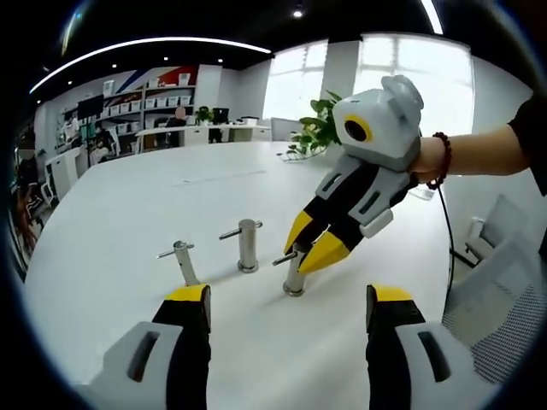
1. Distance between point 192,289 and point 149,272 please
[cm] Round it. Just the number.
14
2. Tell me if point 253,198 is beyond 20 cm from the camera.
yes
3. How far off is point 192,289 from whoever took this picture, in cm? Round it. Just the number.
9
